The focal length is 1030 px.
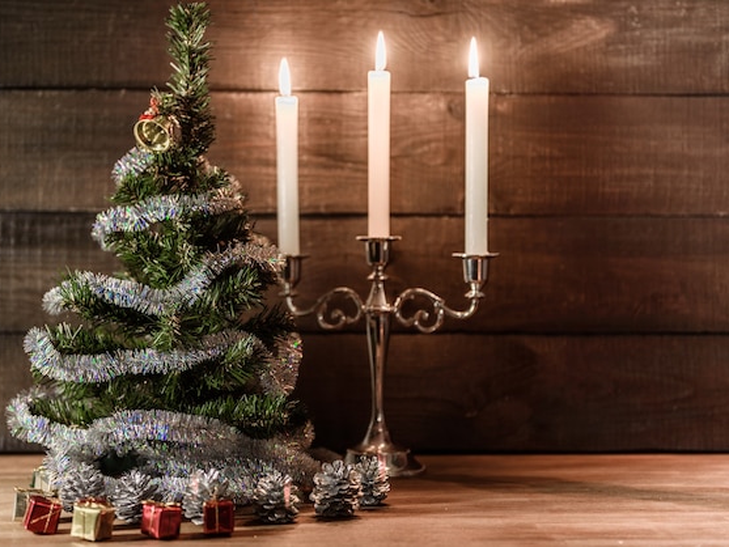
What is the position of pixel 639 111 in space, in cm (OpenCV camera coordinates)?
(33, -19, 123)

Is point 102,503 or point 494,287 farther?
point 494,287

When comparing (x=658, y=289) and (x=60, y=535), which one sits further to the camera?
(x=658, y=289)

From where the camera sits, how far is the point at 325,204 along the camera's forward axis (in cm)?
123

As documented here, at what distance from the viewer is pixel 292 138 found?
1110 millimetres

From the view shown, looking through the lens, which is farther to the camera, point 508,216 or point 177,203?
point 508,216

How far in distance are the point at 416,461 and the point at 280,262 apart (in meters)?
0.28

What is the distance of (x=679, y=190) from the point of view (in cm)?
123

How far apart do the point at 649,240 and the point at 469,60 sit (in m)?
0.32

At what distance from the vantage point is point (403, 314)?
1.22 m

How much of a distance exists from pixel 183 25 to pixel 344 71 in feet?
0.89

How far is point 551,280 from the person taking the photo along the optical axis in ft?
4.04

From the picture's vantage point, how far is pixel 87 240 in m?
1.21

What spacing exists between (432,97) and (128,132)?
363 millimetres

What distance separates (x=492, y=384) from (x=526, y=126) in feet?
1.02

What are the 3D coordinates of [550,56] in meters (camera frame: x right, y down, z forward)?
(0.22, -0.26, 1.23)

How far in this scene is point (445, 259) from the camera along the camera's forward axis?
1.23 meters

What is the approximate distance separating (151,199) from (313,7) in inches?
15.0

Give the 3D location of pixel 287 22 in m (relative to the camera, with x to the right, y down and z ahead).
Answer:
(-0.09, -0.30, 1.22)

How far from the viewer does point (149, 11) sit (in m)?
1.21

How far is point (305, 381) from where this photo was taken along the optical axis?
4.02 ft
